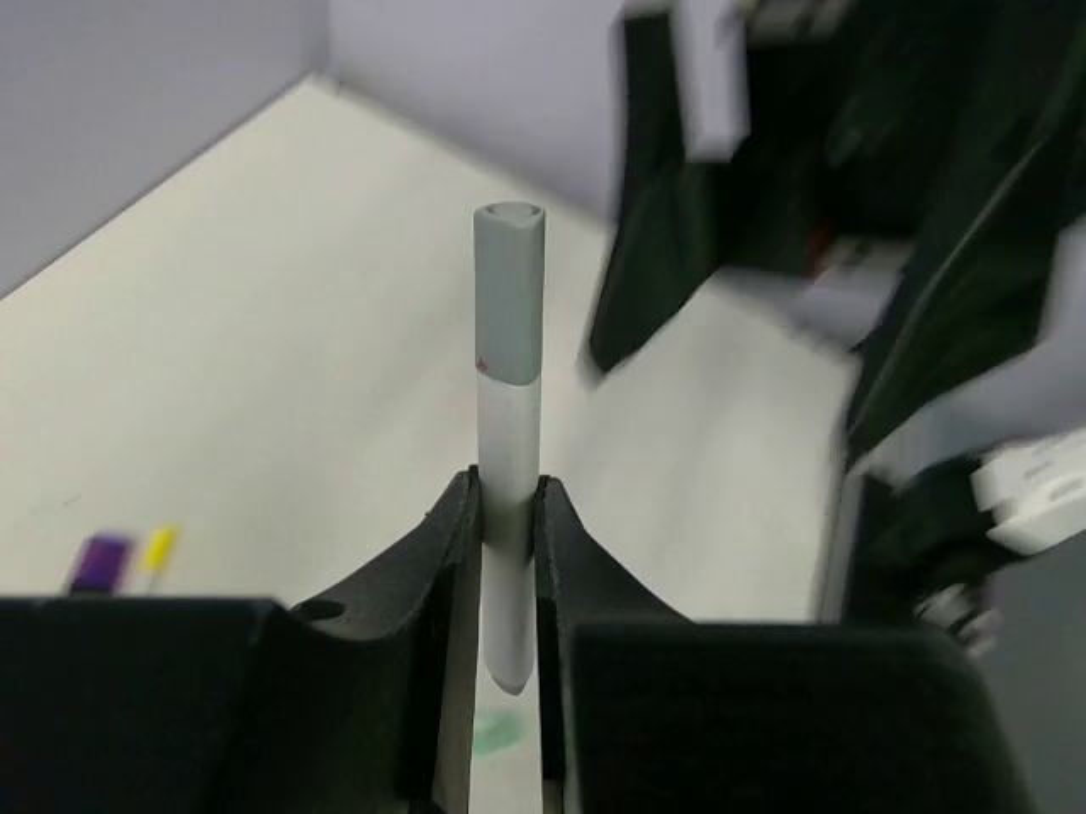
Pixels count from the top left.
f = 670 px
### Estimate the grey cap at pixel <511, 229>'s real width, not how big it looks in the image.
Approx. 12 mm

